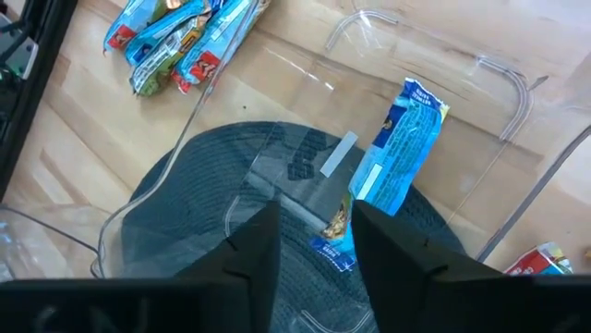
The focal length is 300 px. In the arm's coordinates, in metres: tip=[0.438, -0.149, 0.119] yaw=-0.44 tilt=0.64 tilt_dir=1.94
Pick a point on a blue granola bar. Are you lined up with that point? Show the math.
Blue granola bar: pixel (399, 149)
Spot straight below the gripper: (387, 201)
Gap right in the image: about 0.013 m
Gap up in the image: about 0.034 m
Image right, in the arm's axes = (cos(yaw), sin(yaw)) = (cos(-0.44), sin(-0.44)) = (0.905, -0.426)
Image up, in the arm's axes = (-sin(yaw), cos(yaw)) = (0.426, 0.905)
Move = gap right * image right + gap up * image up = 0.013 * (0.905, -0.426) + 0.034 * (0.426, 0.905) = (0.026, 0.025) m
Goal = tip + move = (0.438, -0.149) + (0.026, 0.025) = (0.464, -0.124) m
Distance to move = sqrt(0.026^2 + 0.025^2) = 0.036 m
Lined up (within 0.02 m)? 0.036 >= 0.02, so no
